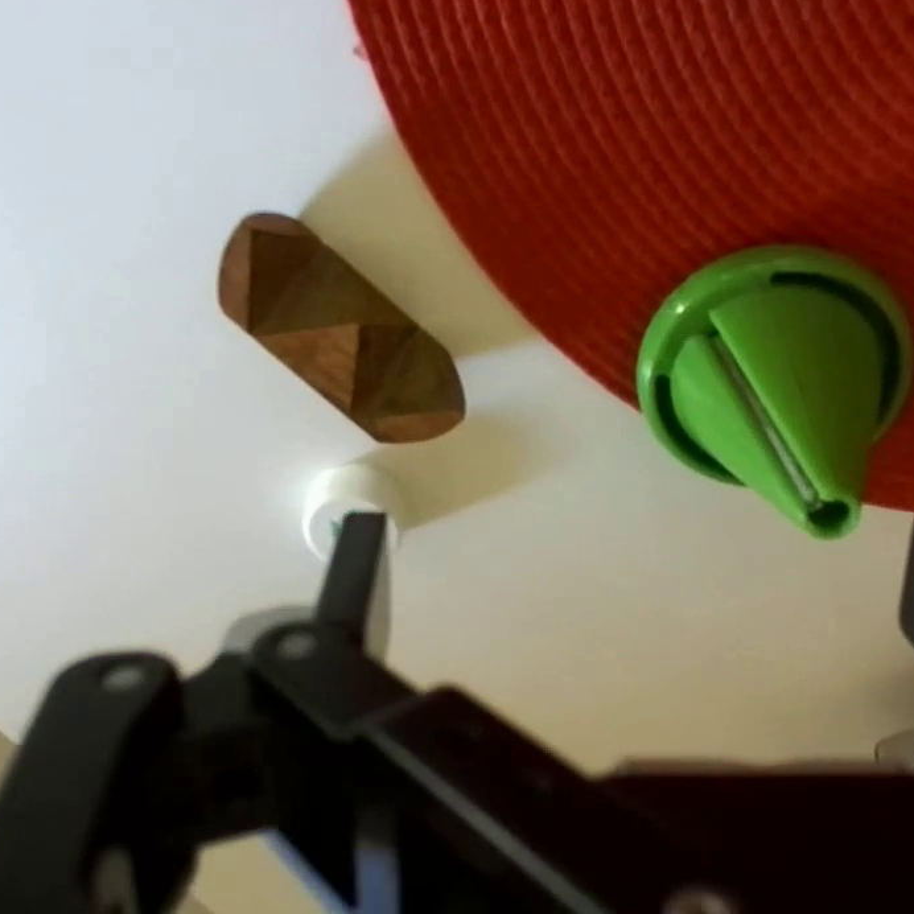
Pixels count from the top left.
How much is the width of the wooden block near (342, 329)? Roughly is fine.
3 cm.
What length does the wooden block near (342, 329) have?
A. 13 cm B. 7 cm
B
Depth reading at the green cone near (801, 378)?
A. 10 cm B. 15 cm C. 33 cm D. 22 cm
D
